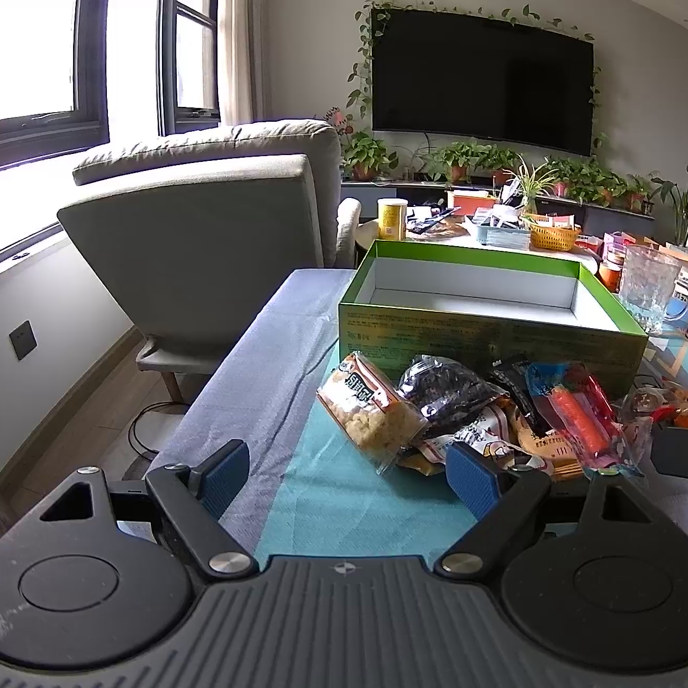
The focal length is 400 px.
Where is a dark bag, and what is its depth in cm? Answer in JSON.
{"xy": [446, 392], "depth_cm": 27.1}
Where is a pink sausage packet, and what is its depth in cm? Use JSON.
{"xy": [584, 418], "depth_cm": 22.4}
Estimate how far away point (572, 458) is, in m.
0.20
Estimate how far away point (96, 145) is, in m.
1.11
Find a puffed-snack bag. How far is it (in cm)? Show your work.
Location: (372, 408)
Edge pixels: (346, 432), (392, 387)
Span in the image = sqrt((392 - 346)**2 + (432 - 387)**2) = 64 px
Physical span ~ 4.1 cm
Distance = focal length * physical span / span in the image = 400 * 4.1 / 64 = 25.6 cm
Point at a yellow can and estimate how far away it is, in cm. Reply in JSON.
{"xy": [391, 218], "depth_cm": 107.6}
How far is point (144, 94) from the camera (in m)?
1.41
